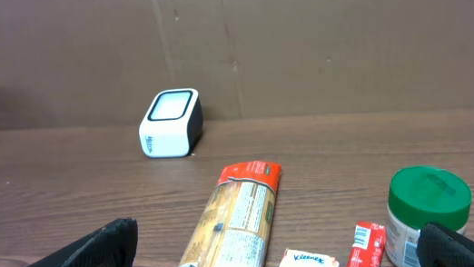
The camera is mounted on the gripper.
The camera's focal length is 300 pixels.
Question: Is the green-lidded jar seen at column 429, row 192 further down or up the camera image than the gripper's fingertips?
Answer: up

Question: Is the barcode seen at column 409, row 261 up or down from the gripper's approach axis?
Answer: down

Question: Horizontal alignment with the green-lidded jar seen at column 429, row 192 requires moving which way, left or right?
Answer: right

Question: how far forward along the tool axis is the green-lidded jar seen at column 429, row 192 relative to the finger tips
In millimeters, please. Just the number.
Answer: 136

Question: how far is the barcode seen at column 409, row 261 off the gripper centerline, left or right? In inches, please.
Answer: 4.6 right

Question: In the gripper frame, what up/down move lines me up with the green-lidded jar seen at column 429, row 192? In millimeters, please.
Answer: 85 down

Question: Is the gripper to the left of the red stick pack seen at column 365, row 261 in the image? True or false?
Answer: true

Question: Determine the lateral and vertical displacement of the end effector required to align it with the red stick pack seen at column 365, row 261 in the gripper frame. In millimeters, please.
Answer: 83 right / 163 down

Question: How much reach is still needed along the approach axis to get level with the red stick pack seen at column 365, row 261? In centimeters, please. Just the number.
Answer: 13.3

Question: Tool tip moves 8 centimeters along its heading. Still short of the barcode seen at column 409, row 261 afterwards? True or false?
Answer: true

